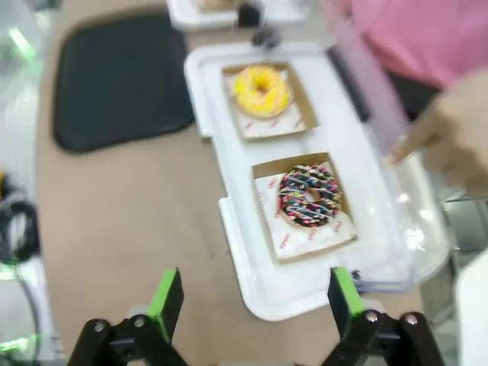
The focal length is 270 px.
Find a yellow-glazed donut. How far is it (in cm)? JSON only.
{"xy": [261, 91], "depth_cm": 43.0}
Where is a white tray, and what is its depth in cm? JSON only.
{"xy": [278, 291], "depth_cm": 36.6}
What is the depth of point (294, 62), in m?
0.503
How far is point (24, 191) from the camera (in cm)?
47.9
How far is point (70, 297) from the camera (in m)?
0.321
